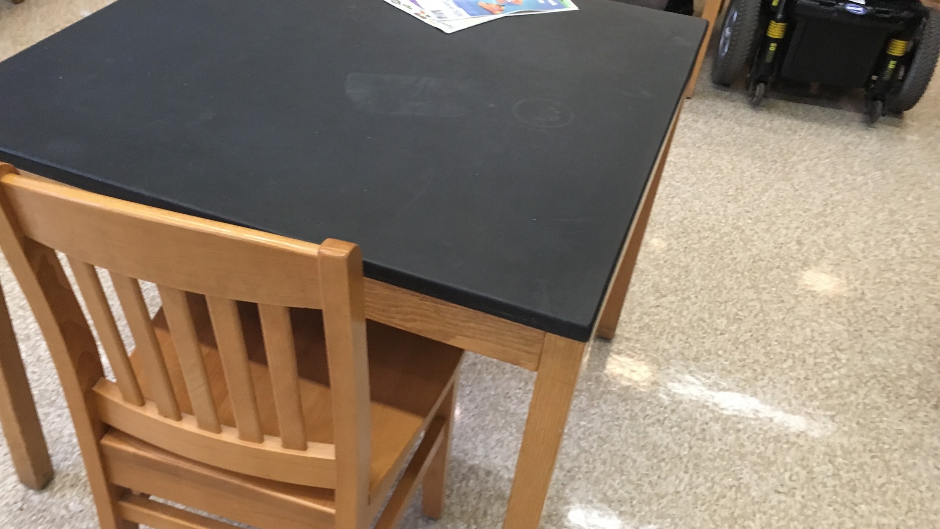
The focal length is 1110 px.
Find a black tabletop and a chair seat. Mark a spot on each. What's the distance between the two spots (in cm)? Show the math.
Black tabletop: at (354, 124), depth ≈ 153.0 cm
Chair seat: at (391, 420), depth ≈ 149.3 cm
Difference in the image plane ≈ 40.7 cm
Depth difference = 153.0 - 149.3 = 3.7 cm
Straight-line distance = √(difference in the image plane² + depth difference²) = √(40.7² + 3.7²) = 40.9 cm
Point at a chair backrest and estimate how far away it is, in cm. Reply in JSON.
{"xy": [192, 320], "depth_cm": 123.3}
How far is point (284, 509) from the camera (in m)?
1.416
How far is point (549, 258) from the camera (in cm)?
133.7
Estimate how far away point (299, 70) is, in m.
1.646
